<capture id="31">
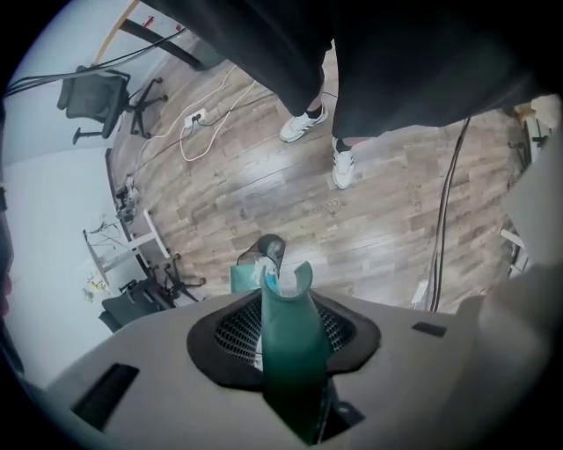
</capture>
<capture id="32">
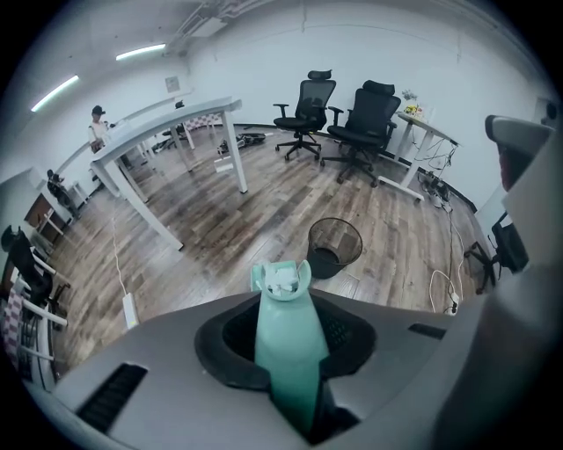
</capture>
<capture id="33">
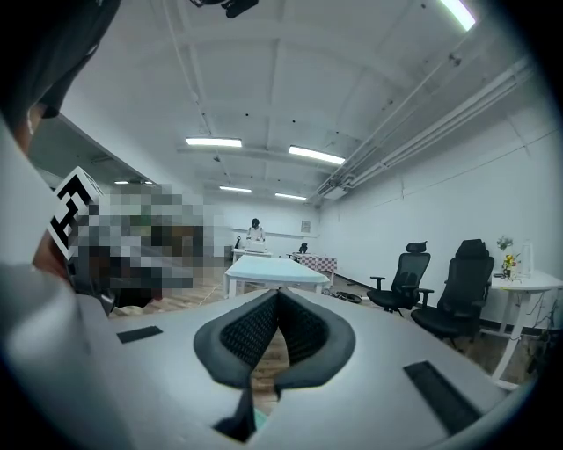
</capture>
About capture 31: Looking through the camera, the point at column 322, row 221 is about 759 millimeters away.
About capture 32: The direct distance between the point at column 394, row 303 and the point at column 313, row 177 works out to 1242 millimeters.
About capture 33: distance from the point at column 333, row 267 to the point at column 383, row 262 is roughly 1187 millimeters
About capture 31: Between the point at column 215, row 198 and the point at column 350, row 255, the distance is 984 millimeters.
